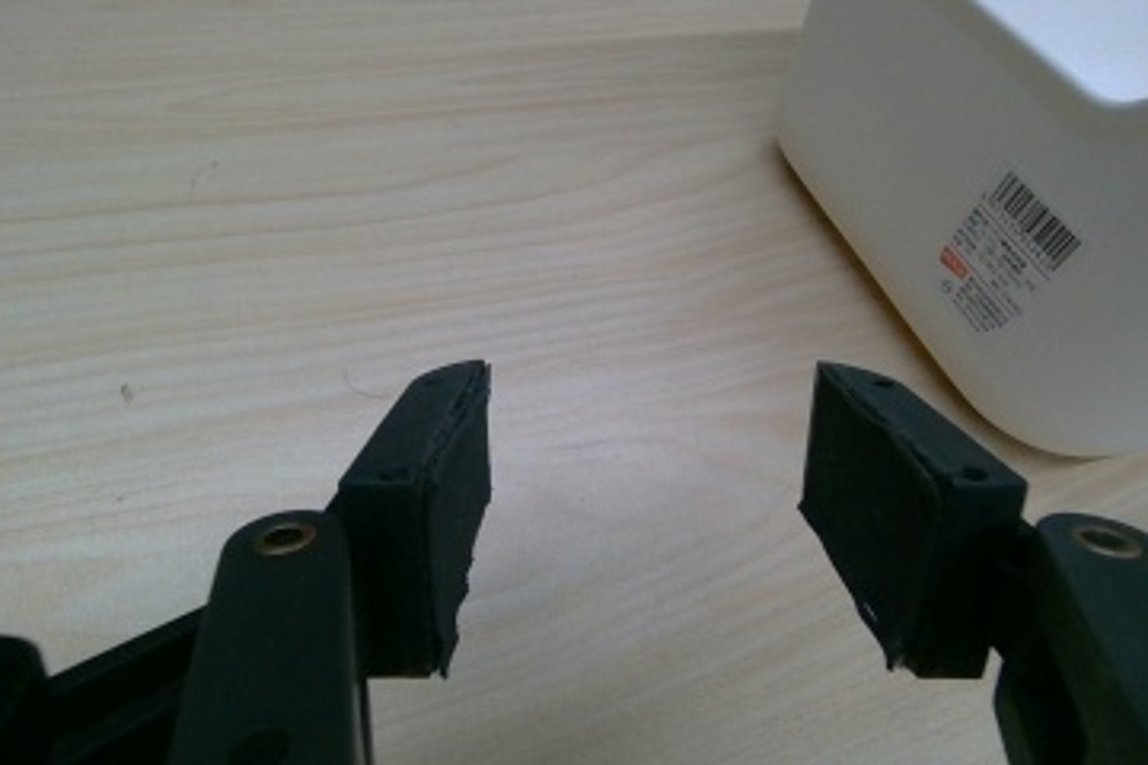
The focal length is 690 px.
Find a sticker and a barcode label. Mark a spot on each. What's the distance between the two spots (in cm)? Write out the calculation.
Sticker: at (1009, 250), depth ~ 16.6 cm
Barcode label: at (1018, 202), depth ~ 16.0 cm
Offset across the image ~ 1.0 cm
Depth offset = 16.6 - 16.0 = 0.6 cm
Distance = sqrt(offset across the image**2 + depth offset**2) = sqrt(1.0**2 + 0.6**2) = 1.2 cm
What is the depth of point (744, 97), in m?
0.284
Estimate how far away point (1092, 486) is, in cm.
19.3
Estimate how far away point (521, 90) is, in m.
0.265
